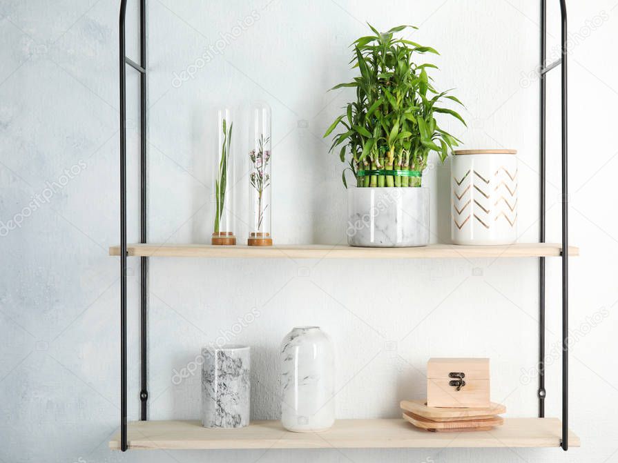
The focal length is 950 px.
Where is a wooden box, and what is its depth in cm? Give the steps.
Location: (458, 382)
Edges: (427, 381), (489, 383)
Size in pixels = sqrt((489 - 427)^2 + (383 - 381)^2) = 62 px
Actual size ≈ 9.7 cm
Distance = focal length * actual size / size in pixels = 950 * 9.7 / 62 = 148.6 cm
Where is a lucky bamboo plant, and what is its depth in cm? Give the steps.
Location: (391, 113)
Edges: (390, 186), (394, 28)
Size in pixels = sqrt((394 - 390)^2 + (186 - 28)^2) = 158 px
Actual size ≈ 23.9 cm
Distance = focal length * actual size / size in pixels = 950 * 23.9 / 158 = 143.7 cm
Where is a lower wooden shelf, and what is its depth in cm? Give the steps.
Location: (342, 436)
Edges: (110, 443), (576, 436)
Size in pixels = sqrt((576 - 110)^2 + (443 - 436)^2) = 466 px
Actual size ≈ 70.6 cm
Distance = focal length * actual size / size in pixels = 950 * 70.6 / 466 = 143.9 cm
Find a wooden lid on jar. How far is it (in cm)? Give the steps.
Location: (483, 152)
Edges: (454, 152), (517, 151)
Size in pixels = sqrt((517 - 454)^2 + (152 - 151)^2) = 63 px
Actual size ≈ 9.7 cm
Distance = focal length * actual size / size in pixels = 950 * 9.7 / 63 = 146.3 cm
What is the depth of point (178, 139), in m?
1.542
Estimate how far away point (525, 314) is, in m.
1.549
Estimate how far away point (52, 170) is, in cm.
153.6
